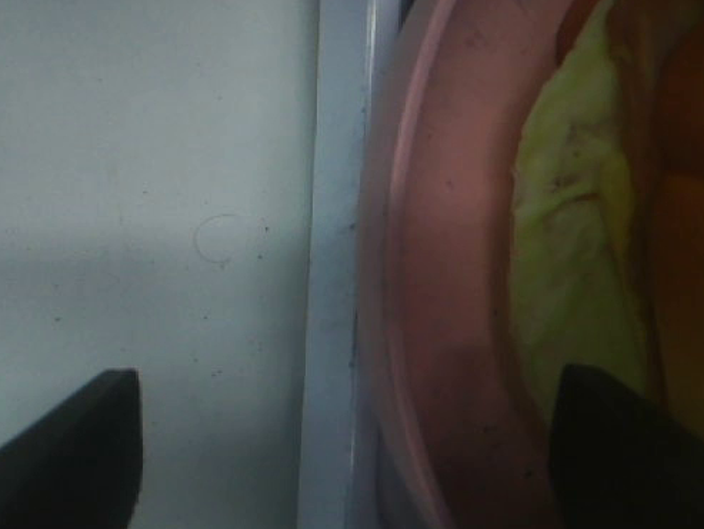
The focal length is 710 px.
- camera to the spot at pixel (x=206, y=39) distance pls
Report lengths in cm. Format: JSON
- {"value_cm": 19}
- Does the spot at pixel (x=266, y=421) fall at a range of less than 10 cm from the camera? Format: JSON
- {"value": false}
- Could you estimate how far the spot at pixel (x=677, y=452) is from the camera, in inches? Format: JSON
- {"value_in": 4}
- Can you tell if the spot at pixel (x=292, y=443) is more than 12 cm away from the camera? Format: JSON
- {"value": true}
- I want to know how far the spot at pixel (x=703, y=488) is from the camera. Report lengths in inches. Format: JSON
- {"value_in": 3}
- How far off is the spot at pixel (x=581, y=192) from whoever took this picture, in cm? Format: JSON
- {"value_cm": 16}
